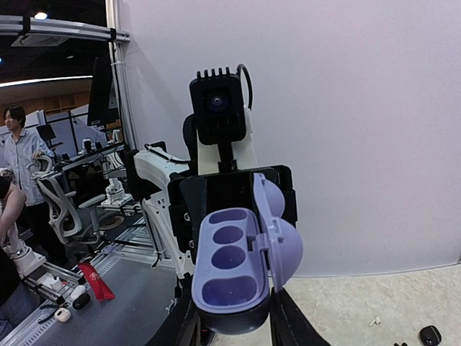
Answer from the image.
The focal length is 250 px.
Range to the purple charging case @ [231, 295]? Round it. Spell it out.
Three inches
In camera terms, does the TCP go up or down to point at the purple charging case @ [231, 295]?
Up
